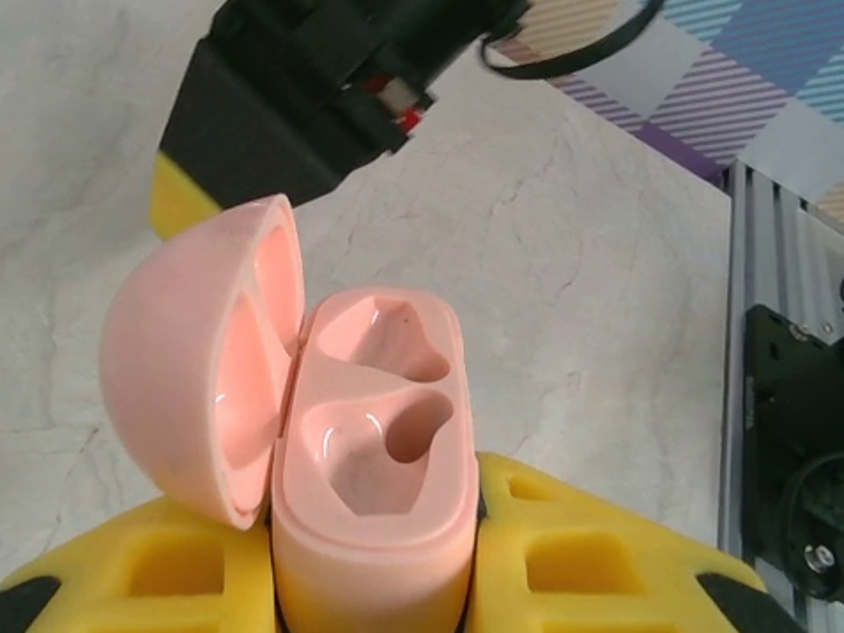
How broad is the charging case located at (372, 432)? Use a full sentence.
In reality, the charging case located at (372, 432) is 4.4 cm wide.
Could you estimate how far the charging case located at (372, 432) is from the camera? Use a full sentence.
The charging case located at (372, 432) appears at a camera distance of 7.5 cm.
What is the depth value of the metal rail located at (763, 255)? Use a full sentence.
The z-distance from the camera to the metal rail located at (763, 255) is 56.1 cm.
